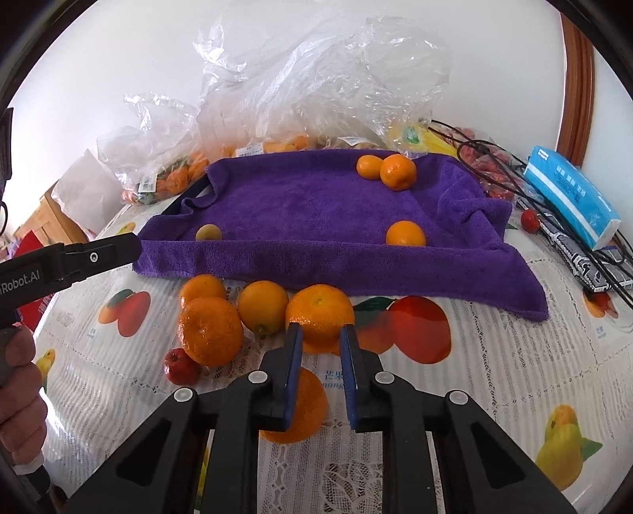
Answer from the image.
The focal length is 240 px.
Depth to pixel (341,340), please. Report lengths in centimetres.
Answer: about 10.8 cm
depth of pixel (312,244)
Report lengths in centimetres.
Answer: about 16.0 cm
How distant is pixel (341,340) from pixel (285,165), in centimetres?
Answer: about 28.3 cm
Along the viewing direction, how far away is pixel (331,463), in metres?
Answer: about 0.096 m
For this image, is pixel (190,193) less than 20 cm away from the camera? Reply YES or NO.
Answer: NO
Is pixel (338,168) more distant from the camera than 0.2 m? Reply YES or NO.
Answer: YES
